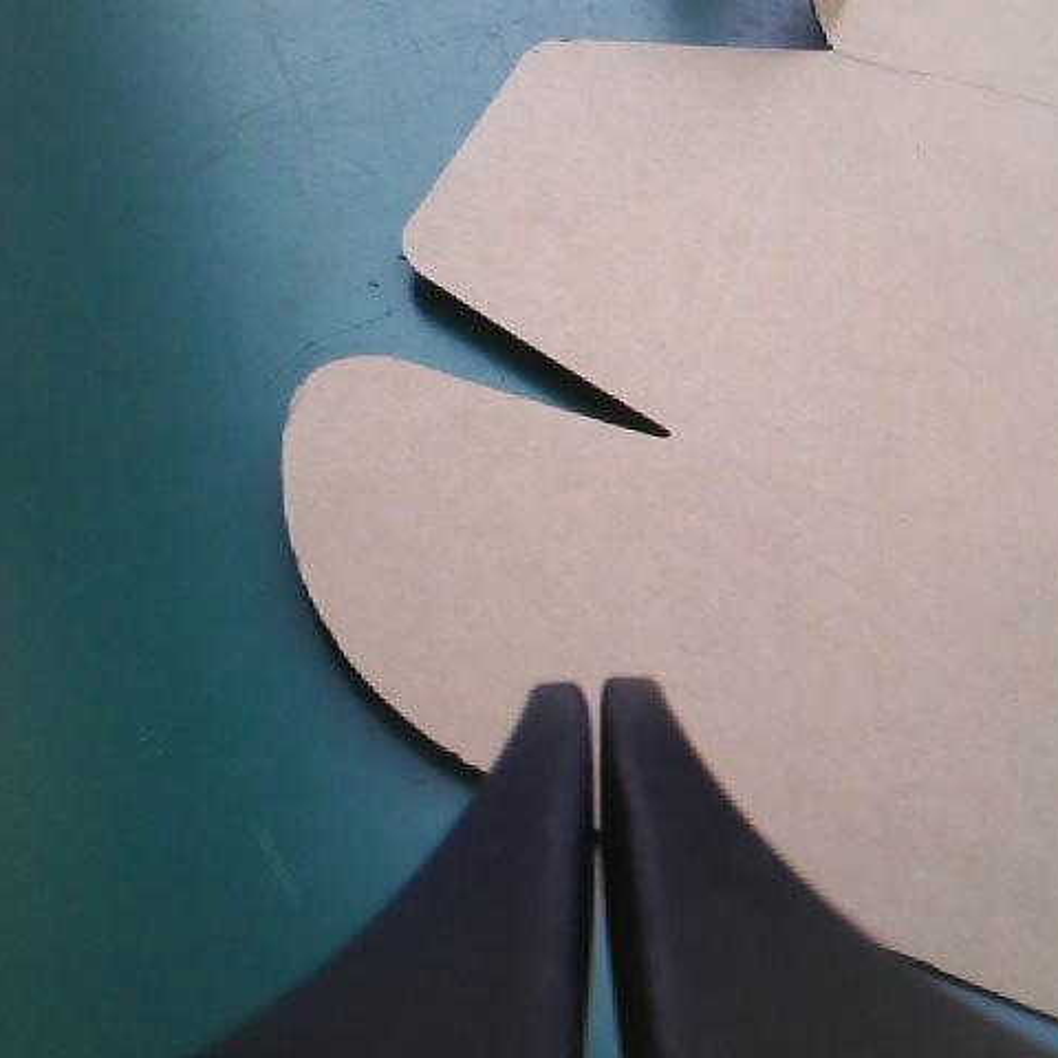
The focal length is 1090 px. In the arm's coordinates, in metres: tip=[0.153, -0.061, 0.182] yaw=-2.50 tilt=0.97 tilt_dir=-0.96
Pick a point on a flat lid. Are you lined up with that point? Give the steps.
Flat lid: at (884, 552)
Spot straight below the gripper: (574, 949)
Error right in the image ≈ 0.070 m
Error up in the image ≈ 0.081 m
Image right, in the arm's axes = (cos(yaw), sin(yaw)) = (cos(-2.50), sin(-2.50)) = (-0.801, -0.598)
Image up, in the arm's axes = (-sin(yaw), cos(yaw)) = (0.598, -0.801)
Move = error right × image right + error up × image up = 0.070 × (-0.801, -0.598) + 0.081 × (0.598, -0.801) = (-0.008, -0.107) m
New position = tip + move = (0.153, -0.061) + (-0.008, -0.107) = (0.145, -0.168) m
Length of the move = √((-0.008)² + (-0.107)²) = 0.107 m
Lined up (within 0.02 m)? 0.107 ≥ 0.02, so no
